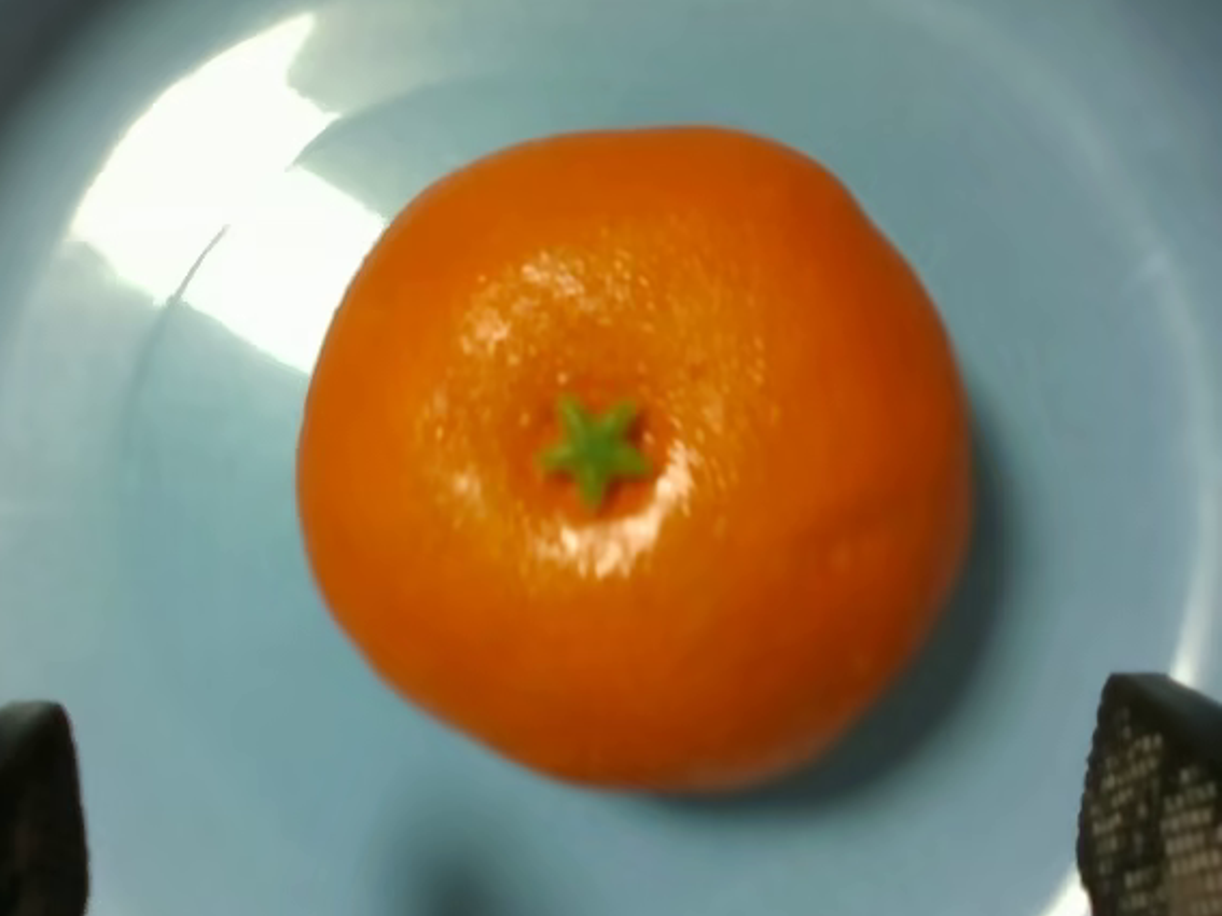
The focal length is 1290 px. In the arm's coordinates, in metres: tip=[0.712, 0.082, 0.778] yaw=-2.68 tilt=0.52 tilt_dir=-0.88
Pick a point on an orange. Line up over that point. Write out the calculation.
Orange: pixel (634, 486)
Spot straight below the gripper: (589, 773)
Gap right in the image ~ 0.005 m
Gap up in the image ~ 0.029 m
Image right, in the arm's axes = (cos(yaw), sin(yaw)) = (cos(-2.68), sin(-2.68)) = (-0.895, -0.445)
Image up, in the arm's axes = (-sin(yaw), cos(yaw)) = (0.445, -0.895)
Move = gap right * image right + gap up * image up = 0.005 * (-0.895, -0.445) + 0.029 * (0.445, -0.895) = (0.008, -0.028) m
New position = tip + move = (0.712, 0.082) + (0.008, -0.028) = (0.720, 0.054) m
Length of the move = sqrt(0.008**2 + (-0.028)**2) = 0.029 m
Lined up before the move (within 0.02 m)? 0.029 >= 0.02, so no
